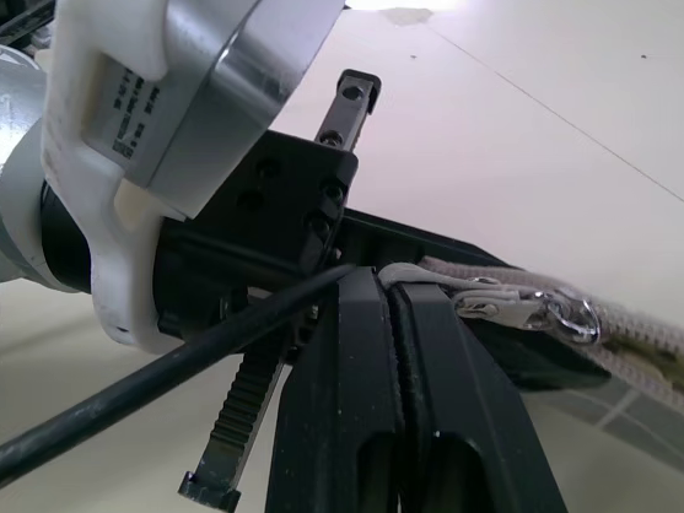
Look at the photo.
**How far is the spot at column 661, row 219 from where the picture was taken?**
10.8 inches

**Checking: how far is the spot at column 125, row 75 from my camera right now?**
2.8 inches

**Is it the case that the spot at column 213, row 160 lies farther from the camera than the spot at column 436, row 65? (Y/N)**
N

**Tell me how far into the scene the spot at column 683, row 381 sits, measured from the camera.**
3.4 inches

